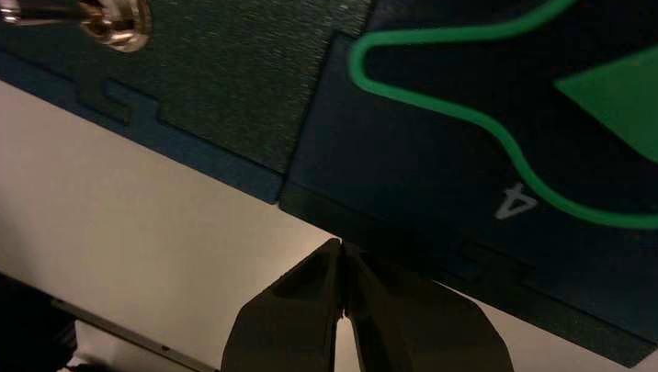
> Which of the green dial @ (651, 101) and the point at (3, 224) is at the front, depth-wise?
The green dial @ (651, 101).
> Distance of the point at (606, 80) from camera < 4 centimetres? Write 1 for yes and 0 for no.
0
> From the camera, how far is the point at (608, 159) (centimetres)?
Roughly 8.3 centimetres.
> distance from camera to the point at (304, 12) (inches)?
Roughly 3.2 inches.
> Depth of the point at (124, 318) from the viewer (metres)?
Roughly 0.300 metres.
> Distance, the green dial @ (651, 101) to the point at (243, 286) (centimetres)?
Roughly 22.4 centimetres.
